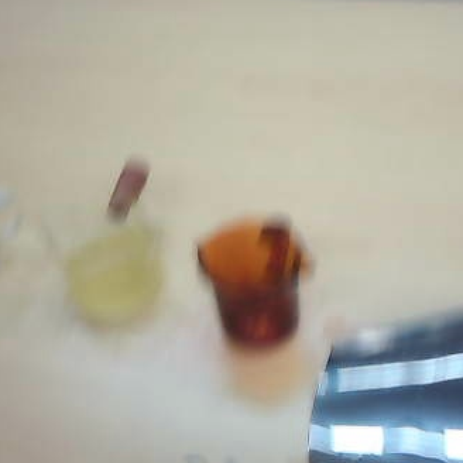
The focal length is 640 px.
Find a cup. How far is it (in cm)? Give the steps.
Pixel: (253, 261)
Endpoints: (239, 222), (281, 337)
Apparent span = √((281 − 239)² + (337 − 222)²) = 122 px
True span ≈ 7.3 cm
Depth = focal length × true span ÷ apparent span = 640 × 7.3 ÷ 122 = 38.3 cm
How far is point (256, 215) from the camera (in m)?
0.47
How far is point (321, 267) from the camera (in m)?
0.43
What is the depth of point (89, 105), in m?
0.58
